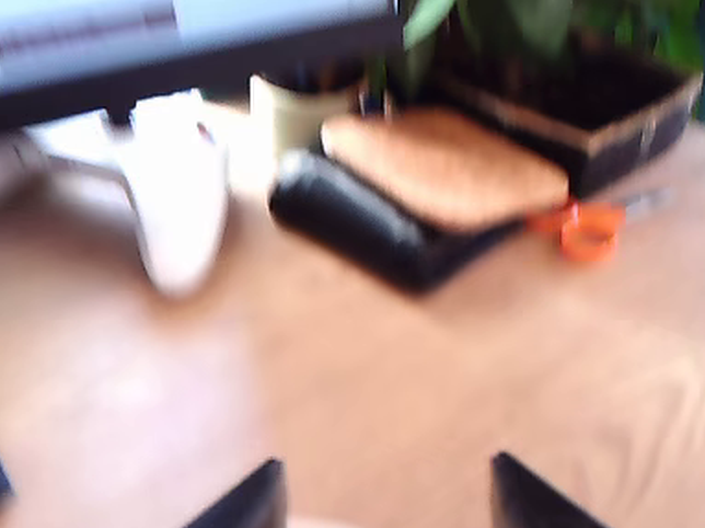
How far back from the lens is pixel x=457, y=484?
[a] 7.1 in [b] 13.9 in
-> b
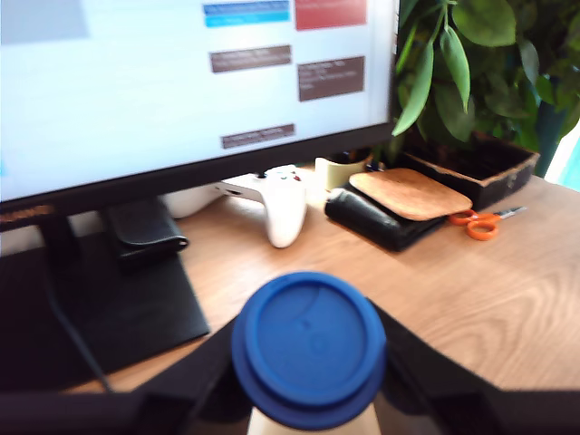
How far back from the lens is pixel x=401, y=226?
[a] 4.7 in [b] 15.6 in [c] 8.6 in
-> b
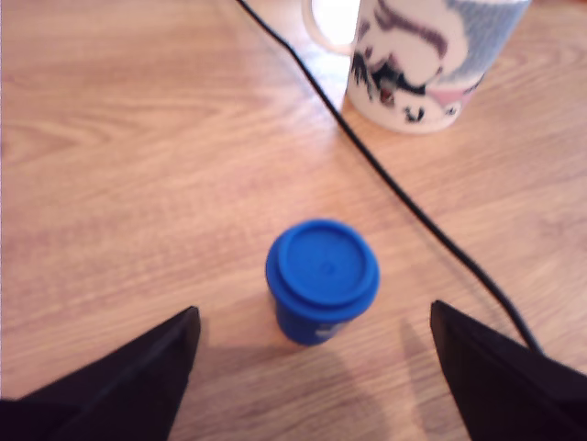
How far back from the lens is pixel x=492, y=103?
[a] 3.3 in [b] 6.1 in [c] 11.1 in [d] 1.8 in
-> c
